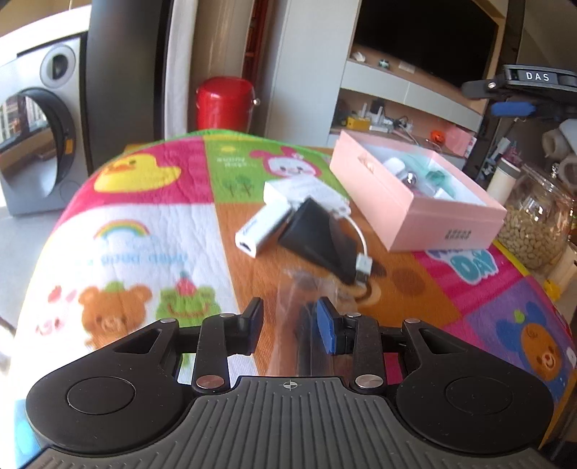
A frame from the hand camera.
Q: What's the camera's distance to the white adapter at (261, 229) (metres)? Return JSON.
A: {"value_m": 0.228}
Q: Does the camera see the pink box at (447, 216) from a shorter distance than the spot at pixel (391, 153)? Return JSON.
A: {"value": true}
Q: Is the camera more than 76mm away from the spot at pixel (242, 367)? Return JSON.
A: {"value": true}
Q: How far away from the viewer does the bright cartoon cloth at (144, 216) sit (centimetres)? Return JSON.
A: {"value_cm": 24.1}
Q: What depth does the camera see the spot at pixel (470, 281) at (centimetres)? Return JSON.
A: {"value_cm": 25.8}
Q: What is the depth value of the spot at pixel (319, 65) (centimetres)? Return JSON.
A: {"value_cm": 142.8}
